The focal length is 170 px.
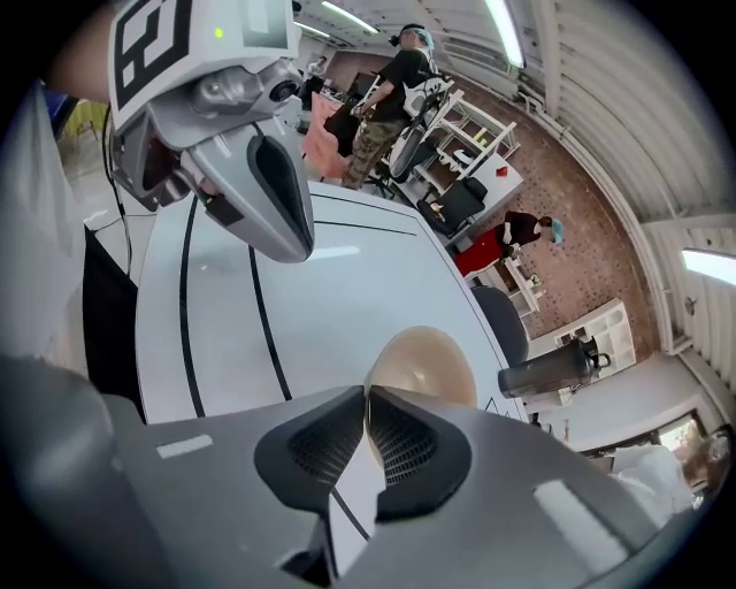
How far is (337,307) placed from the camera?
0.671 ft

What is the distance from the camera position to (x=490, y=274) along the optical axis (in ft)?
8.106

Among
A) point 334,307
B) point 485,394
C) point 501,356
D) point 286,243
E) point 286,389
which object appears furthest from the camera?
point 501,356

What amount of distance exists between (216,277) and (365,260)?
20.0 cm

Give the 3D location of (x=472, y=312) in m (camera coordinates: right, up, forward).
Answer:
(0.248, -0.033, 0.378)

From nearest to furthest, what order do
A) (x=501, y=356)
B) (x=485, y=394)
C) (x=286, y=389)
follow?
1. (x=286, y=389)
2. (x=485, y=394)
3. (x=501, y=356)

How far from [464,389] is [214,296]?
0.250 metres

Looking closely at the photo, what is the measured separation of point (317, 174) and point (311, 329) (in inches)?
80.84

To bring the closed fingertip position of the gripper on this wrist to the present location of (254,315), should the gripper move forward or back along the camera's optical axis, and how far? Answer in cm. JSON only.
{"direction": "forward", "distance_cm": 4.2}

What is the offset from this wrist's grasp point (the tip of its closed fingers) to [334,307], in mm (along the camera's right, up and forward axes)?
(-33, 42, 95)

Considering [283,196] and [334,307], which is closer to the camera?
[283,196]

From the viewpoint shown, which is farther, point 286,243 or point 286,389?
point 286,389

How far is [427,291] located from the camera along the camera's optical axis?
1.042 ft

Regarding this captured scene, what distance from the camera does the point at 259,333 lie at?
14.4 centimetres

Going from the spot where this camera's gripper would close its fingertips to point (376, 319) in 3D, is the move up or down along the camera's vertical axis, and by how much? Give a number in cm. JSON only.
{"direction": "up", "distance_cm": 2.6}

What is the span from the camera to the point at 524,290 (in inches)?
72.94

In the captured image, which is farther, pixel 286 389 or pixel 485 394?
pixel 485 394

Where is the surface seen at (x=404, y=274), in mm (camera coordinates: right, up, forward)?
(65, 43, 307)

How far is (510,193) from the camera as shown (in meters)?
1.677

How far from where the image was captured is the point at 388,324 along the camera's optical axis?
0.231 metres

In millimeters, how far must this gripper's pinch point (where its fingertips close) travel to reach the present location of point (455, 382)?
96

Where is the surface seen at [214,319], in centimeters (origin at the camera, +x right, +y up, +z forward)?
(-13.8, -1.9, 12.7)

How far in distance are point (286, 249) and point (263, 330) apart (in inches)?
3.31

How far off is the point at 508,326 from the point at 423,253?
0.588 m

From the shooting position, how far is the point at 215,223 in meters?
0.166

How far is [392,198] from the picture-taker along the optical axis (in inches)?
103.84

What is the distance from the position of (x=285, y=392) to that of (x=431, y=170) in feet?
12.218
